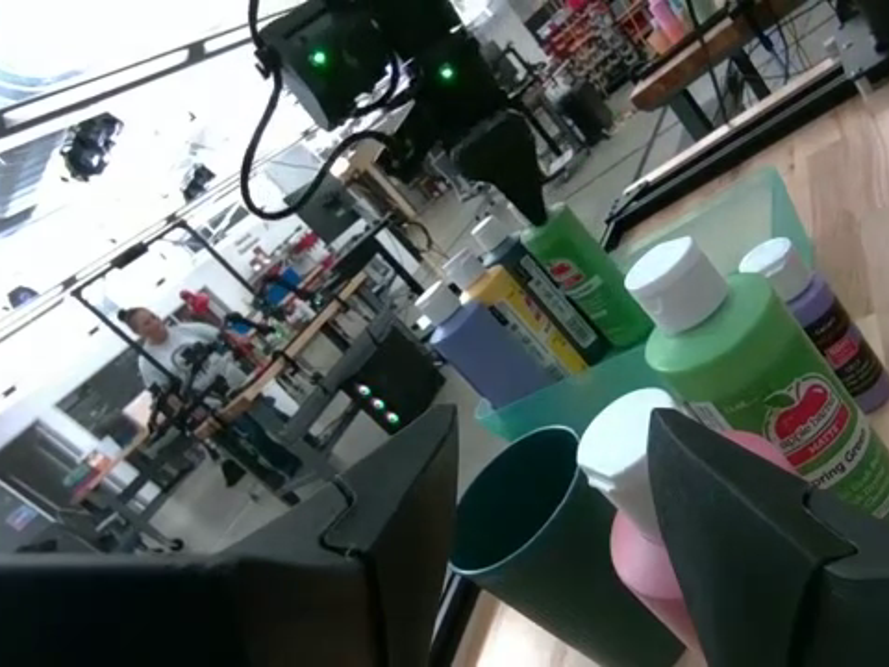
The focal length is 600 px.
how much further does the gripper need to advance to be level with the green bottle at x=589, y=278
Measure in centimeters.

approximately 40 centimeters

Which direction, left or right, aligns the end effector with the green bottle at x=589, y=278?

right

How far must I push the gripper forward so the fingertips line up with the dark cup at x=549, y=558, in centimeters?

approximately 9 centimeters

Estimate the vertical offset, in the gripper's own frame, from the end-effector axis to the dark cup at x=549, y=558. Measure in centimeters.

down 10 centimeters

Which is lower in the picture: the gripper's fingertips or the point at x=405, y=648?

the point at x=405, y=648

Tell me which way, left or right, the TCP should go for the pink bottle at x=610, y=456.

right

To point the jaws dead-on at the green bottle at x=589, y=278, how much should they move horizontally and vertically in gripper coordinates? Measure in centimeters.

right 6 centimeters, down 7 centimeters

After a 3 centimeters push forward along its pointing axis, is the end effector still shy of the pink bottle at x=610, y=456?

no

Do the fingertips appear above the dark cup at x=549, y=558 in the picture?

yes

